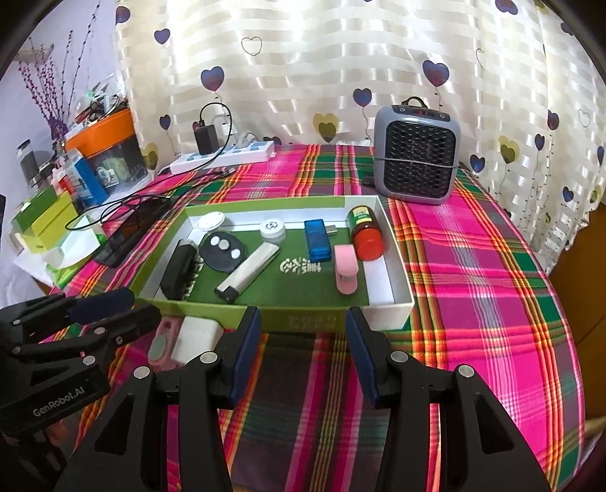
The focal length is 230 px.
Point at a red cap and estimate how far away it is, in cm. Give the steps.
Position in the image: (369, 243)
Edges: (355, 248), (383, 241)
Apparent size = √((383 − 355)² + (248 − 241)²) = 29 px
Real size ≈ 2.7 cm
Depth = focal length × real size / apparent size = 230 × 2.7 / 29 = 21.4 cm
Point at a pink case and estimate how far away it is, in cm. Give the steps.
Position in the image: (345, 262)
Edges: (335, 270), (358, 268)
Apparent size = √((358 − 335)² + (270 − 268)²) = 23 px
Real size ≈ 1.9 cm
Depth = focal length × real size / apparent size = 230 × 1.9 / 23 = 19.0 cm
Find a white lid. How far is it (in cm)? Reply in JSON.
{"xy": [211, 221], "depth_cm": 24.3}
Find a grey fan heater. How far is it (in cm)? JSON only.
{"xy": [417, 140], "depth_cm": 23.7}
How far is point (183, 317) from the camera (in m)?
0.172
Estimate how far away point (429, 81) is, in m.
0.353
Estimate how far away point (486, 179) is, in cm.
45.4
